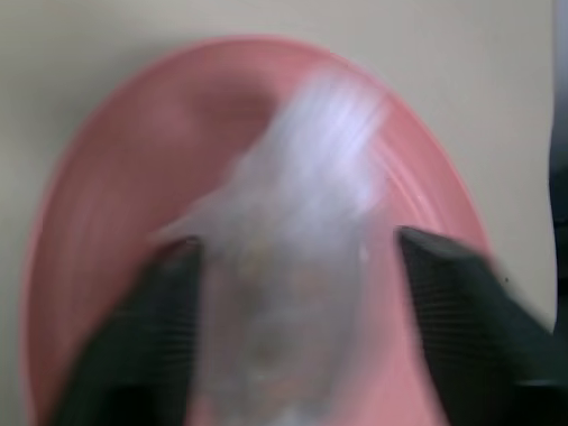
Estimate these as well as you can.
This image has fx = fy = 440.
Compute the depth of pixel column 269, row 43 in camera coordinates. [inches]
6.2 inches.
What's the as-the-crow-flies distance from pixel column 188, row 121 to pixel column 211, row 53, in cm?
2.5 centimetres.
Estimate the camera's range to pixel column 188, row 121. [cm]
14.1 centimetres.
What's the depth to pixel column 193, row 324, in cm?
8.7 centimetres.
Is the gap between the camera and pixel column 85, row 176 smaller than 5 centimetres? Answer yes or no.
No.
